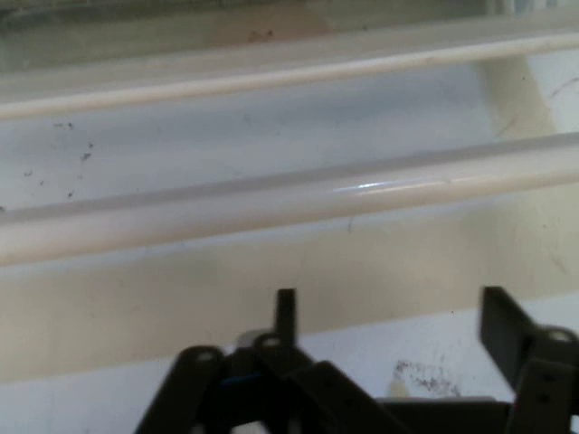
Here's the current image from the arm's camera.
Query: How far is the point at (166, 331) beyond the handle seen at (272, 206) as seen from the camera?
Result: The point at (166, 331) is farther by 6.0 centimeters.
Query: Looking at this photo, what's the depth of the point at (336, 268)?
Result: Approximately 30.3 centimeters.
Query: Depth of the point at (68, 240) from the viewer?
Result: Maybe 21.9 centimeters.
Query: How far are the handle seen at (272, 206) and the point at (68, 240) from each other?
Result: Somewhere around 8.2 centimeters.
